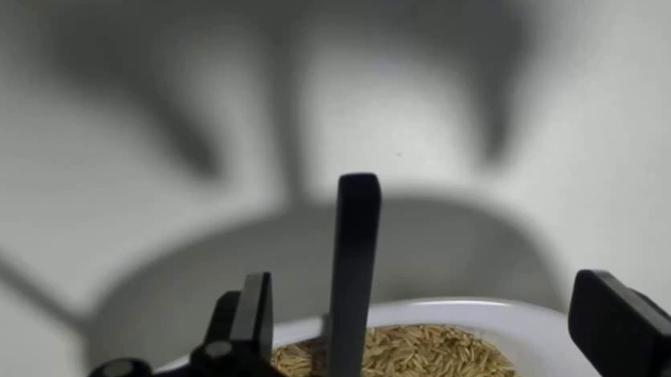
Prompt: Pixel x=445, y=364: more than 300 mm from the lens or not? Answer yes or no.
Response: no

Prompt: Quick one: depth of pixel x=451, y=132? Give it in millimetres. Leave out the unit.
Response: 181

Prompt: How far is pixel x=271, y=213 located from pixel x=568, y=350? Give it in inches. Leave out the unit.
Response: 4.8

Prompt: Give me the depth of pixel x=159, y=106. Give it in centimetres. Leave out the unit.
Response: 16.8

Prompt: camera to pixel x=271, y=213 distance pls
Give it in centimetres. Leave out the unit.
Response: 19.2

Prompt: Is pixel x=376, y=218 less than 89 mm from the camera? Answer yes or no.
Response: no

